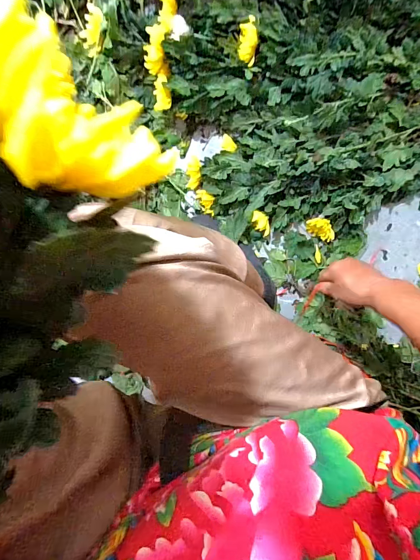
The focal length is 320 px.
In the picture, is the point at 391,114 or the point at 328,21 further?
the point at 391,114

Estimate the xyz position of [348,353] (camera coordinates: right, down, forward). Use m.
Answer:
(0.305, 0.162, 0.713)

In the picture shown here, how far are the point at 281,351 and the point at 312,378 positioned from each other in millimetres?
48

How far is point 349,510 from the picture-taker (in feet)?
0.627

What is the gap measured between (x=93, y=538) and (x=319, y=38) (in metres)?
0.838

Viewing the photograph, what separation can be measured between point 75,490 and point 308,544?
206 millimetres

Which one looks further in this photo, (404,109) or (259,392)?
(404,109)

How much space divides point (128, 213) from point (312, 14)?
2.012 ft

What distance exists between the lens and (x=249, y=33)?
23.61 inches

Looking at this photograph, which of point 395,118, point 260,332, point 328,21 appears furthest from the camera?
point 395,118

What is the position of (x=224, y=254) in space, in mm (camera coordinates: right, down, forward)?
(18, -32, 403)

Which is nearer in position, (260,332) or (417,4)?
(260,332)

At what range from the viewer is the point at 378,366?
0.711 m

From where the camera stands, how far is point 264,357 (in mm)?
294

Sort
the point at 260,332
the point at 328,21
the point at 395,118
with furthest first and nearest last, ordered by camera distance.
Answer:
the point at 395,118 → the point at 328,21 → the point at 260,332

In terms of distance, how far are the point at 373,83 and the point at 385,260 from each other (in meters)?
0.376

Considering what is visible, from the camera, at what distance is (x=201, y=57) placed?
0.609 meters

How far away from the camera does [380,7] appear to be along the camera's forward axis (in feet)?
2.098

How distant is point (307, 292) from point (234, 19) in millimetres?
554

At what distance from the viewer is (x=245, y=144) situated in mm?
688

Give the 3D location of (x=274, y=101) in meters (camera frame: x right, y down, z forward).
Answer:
(0.133, -0.369, 0.669)

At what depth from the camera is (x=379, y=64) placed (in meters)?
0.675

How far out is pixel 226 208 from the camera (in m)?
0.688
